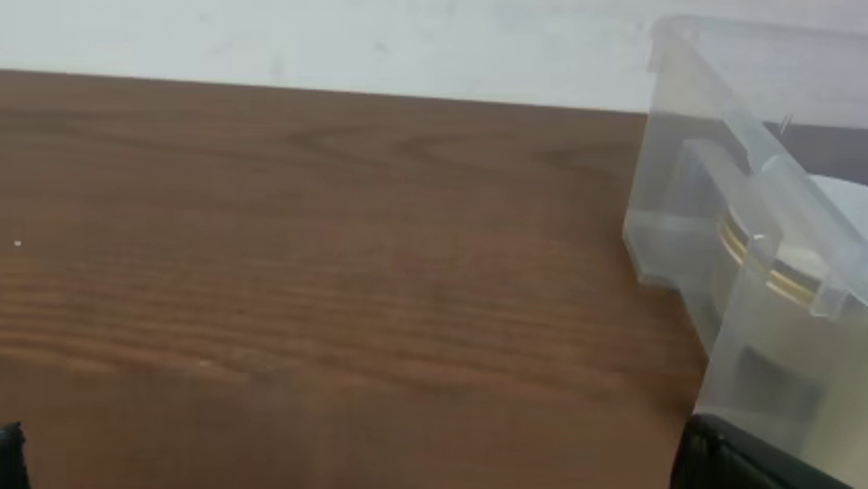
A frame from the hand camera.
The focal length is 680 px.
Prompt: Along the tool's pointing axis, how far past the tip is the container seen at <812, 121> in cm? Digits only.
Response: 32.6

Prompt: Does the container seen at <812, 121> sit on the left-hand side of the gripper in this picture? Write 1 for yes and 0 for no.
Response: 0

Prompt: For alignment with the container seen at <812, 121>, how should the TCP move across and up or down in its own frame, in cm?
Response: right 29.3 / down 5.7

